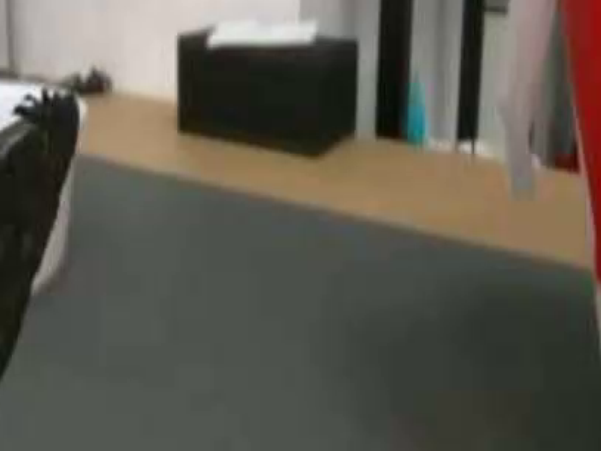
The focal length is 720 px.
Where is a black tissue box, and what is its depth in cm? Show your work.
Location: (287, 98)
Opposite edges: (177, 88), (356, 99)
Apparent size = √((356 - 177)² + (99 - 88)²) = 179 px
True size ≈ 22.8 cm
Depth = focal length · true size / apparent size = 720 · 22.8 / 179 = 91.7 cm
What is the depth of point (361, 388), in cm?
45.5
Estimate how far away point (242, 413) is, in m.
0.43
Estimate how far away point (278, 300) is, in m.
0.55
